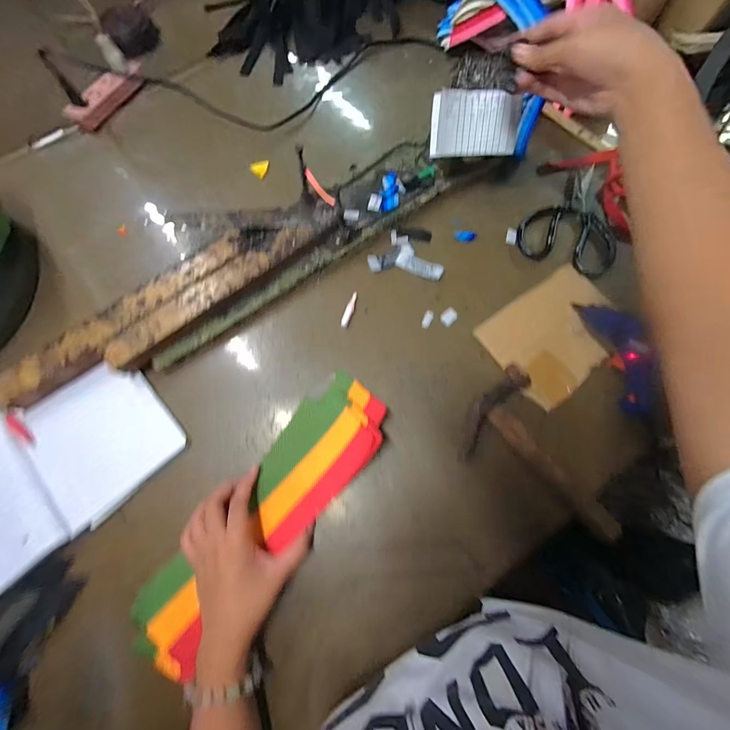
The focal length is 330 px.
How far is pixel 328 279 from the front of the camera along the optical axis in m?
0.435

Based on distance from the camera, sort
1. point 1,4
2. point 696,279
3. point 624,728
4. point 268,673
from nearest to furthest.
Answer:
point 624,728 → point 696,279 → point 268,673 → point 1,4

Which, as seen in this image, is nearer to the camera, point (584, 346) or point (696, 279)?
point (696, 279)

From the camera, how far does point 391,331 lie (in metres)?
0.424

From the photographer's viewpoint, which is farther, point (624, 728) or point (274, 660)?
point (274, 660)

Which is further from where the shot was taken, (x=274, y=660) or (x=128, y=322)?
(x=128, y=322)

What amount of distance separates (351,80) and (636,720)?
0.782 m

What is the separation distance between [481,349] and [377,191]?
0.265 metres

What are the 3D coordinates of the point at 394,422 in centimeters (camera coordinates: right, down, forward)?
(3.4, 6.7, 38.2)

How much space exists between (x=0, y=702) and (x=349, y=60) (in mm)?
943

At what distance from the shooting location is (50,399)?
38.5 cm

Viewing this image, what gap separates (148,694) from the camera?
1.081 ft

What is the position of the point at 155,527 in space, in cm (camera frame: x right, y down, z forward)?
(-22.8, 17.7, 35.5)

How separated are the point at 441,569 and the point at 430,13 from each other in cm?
89.5

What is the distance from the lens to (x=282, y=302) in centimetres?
42.4

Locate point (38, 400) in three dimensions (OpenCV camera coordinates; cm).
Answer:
(-37.7, 4.1, 37.5)

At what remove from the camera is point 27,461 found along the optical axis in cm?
36.5

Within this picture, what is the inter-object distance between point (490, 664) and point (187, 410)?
14.79 inches

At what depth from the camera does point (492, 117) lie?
1.284 feet

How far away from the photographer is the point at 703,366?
8.25 inches

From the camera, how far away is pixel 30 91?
2.243ft

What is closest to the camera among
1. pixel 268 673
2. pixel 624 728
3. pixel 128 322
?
pixel 624 728

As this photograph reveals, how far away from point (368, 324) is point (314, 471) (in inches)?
7.56
